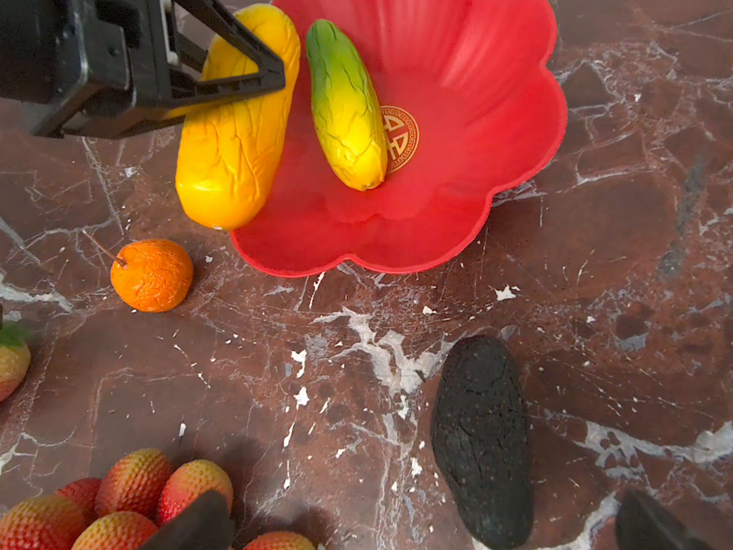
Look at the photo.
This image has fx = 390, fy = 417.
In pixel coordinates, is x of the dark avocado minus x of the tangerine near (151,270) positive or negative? Positive.
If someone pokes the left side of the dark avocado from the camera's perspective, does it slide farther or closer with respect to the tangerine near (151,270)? Farther.
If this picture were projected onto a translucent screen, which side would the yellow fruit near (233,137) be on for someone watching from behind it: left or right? Right.
